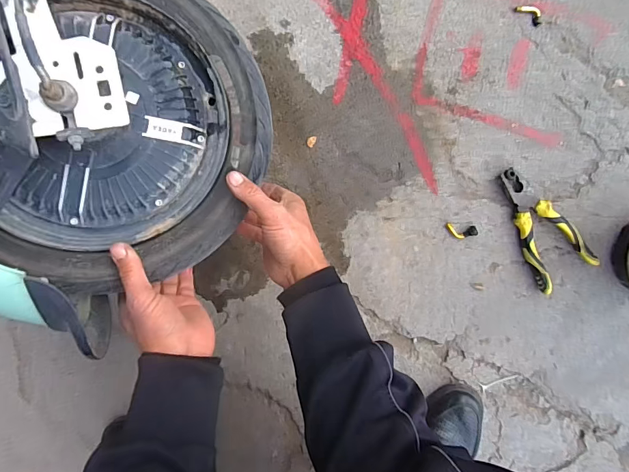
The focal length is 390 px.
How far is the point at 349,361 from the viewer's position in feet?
1.176

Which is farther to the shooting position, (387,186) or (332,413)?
(387,186)

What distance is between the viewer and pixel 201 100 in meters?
0.422

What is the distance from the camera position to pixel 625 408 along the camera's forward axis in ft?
1.951

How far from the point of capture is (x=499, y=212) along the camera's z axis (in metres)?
0.562

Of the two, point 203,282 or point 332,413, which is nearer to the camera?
point 332,413

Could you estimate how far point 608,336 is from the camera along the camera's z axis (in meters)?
0.581

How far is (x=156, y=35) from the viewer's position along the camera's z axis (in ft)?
1.364

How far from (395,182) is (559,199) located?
0.811ft

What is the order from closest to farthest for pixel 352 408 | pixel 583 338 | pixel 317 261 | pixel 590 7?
pixel 352 408 → pixel 317 261 → pixel 590 7 → pixel 583 338

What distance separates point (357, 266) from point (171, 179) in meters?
0.301

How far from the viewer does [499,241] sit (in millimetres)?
572

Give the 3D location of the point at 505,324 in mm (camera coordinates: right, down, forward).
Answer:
(299, 137, 592)

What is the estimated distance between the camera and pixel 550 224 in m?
0.554

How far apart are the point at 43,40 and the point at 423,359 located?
1.998ft

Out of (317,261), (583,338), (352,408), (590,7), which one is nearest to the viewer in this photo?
(352,408)

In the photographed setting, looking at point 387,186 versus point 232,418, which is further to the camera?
point 232,418

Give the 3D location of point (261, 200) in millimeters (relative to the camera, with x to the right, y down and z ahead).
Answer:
(-53, -37, 394)

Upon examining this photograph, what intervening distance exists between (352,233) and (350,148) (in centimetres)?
12.7

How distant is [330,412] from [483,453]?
1.393 ft

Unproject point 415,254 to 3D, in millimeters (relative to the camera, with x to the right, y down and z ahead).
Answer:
(155, 28, 583)

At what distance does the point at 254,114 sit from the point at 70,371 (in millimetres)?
534

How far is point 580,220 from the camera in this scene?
555mm
